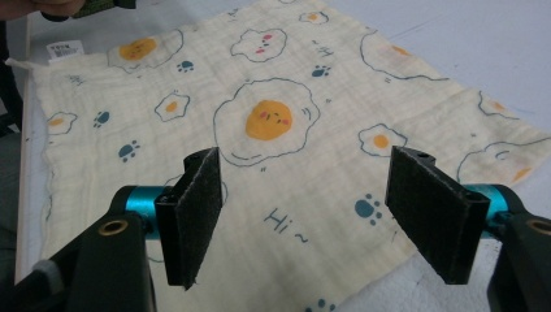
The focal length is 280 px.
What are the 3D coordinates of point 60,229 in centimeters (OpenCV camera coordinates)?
(-12.4, 4.3, 16.2)

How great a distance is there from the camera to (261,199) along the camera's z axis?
0.526ft

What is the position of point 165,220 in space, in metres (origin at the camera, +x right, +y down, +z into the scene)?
(-0.025, 0.015, 0.066)

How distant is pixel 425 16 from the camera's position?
0.265 m

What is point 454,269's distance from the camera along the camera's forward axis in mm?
69

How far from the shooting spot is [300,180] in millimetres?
166

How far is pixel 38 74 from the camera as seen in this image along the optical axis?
273 millimetres

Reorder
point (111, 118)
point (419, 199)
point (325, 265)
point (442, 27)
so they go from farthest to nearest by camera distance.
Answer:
point (442, 27), point (111, 118), point (325, 265), point (419, 199)

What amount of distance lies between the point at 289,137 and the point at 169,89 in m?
0.117

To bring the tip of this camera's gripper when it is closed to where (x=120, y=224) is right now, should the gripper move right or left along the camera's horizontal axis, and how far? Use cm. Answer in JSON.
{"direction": "left", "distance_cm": 4.4}

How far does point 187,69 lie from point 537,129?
0.844 feet

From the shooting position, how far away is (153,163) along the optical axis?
0.186 metres

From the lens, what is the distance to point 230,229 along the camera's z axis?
0.496 ft

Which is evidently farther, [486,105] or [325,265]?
[486,105]

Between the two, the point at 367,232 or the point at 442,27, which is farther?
the point at 442,27

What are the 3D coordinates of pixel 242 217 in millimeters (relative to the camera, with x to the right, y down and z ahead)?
(-18, 34, 155)

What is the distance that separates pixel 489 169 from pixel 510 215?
110 mm

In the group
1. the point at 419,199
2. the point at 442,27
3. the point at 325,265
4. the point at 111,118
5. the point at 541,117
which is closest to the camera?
the point at 419,199

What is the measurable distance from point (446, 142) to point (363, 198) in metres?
0.067

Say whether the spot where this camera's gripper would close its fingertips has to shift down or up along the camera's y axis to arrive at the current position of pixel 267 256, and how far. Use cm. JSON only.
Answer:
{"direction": "down", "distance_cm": 4.4}

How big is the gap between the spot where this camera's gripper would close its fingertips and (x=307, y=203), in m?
0.049

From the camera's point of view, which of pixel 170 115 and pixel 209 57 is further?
pixel 209 57

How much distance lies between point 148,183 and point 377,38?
0.222 metres

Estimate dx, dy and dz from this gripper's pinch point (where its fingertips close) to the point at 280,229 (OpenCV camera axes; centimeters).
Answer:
(-0.6, 3.2, 3.6)

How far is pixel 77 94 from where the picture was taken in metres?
0.245

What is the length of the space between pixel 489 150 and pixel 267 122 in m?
0.137

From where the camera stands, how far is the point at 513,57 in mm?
214
